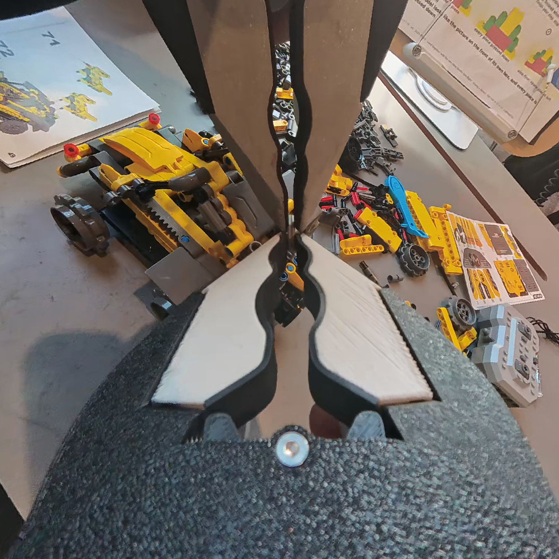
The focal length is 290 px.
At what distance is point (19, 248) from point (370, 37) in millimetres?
223

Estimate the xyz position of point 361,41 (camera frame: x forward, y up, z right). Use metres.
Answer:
(0.097, 0.086, 0.030)

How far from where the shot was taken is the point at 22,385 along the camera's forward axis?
166 mm

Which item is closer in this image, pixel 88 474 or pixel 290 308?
pixel 88 474

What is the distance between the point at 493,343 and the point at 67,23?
1.651ft

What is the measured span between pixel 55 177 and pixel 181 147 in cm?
9.0

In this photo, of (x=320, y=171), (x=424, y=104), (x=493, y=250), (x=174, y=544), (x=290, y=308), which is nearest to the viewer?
(x=174, y=544)

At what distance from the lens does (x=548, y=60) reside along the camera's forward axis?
0.36 metres

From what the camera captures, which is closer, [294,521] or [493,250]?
[294,521]

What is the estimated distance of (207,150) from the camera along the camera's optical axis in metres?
0.19

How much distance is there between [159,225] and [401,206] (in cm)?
28.1

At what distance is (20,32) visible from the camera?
0.23 m

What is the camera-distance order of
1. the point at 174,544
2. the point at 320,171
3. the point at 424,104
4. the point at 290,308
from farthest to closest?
1. the point at 424,104
2. the point at 290,308
3. the point at 320,171
4. the point at 174,544

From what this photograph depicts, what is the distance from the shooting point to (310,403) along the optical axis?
0.22 m

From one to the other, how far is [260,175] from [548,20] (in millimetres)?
513

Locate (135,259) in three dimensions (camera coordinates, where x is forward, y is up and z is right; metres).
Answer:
(0.210, 0.015, -0.102)

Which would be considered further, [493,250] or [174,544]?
[493,250]

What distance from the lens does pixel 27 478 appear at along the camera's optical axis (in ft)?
0.51

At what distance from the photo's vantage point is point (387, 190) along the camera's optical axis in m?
0.35

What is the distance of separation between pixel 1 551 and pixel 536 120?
726 mm

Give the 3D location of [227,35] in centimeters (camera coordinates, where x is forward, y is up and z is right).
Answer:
(9.3, 8.2, -1.7)

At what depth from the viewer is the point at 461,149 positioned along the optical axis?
479 millimetres

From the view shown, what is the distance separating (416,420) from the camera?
6.0cm
